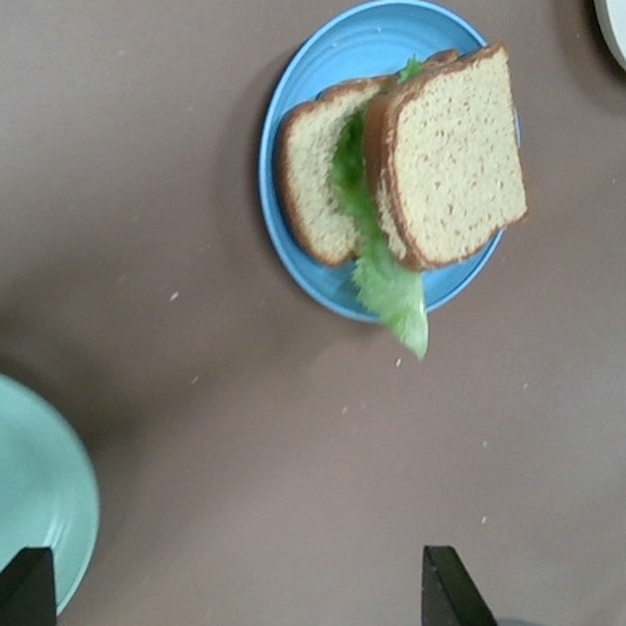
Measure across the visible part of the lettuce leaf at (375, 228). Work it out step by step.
Physical span ≈ 14.0 cm
Endpoints: (350, 116), (403, 345)
Span in the image = √((403 - 350)² + (345 - 116)²) = 235 px
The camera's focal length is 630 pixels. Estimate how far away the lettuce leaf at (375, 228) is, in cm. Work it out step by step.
Depth = focal length × physical span / span in the image = 630 × 14.0 / 235 = 37.5 cm
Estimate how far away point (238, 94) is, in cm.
36.2
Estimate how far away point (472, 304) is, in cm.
48.1
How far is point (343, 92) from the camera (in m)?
0.368
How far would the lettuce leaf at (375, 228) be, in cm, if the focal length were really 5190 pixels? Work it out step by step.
Depth = focal length × physical span / span in the image = 5190 × 14.0 / 235 = 309.2 cm
